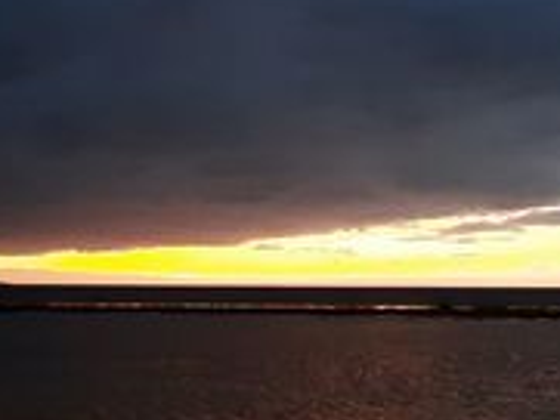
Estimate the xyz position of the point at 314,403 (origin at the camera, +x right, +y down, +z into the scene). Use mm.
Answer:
(1255, 7234, 44409)

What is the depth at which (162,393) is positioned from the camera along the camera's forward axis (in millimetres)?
48269

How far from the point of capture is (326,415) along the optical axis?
131 feet

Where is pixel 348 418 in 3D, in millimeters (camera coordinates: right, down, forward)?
(2229, 6896, 39221)

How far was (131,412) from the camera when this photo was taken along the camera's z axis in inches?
1622

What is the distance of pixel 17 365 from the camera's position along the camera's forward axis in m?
64.4

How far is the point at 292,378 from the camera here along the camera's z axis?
56474 millimetres

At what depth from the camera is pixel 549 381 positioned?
179 ft

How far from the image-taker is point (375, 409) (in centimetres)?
4222

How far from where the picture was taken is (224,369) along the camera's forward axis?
62.4 meters

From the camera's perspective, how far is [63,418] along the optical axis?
3961cm
